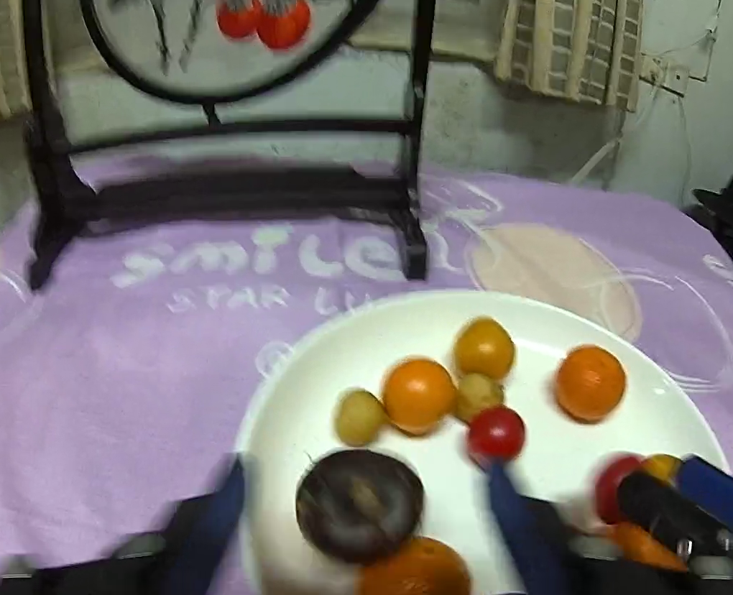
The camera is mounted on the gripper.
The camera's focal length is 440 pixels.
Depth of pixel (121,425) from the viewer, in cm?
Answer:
21.4 centimetres.
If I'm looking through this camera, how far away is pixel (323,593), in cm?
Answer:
14.7 centimetres.
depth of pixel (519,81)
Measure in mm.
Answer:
786 millimetres.
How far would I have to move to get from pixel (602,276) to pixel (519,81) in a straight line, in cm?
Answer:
61.1 centimetres.
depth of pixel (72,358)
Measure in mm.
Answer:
248 millimetres.
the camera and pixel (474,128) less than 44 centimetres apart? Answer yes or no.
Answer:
No.
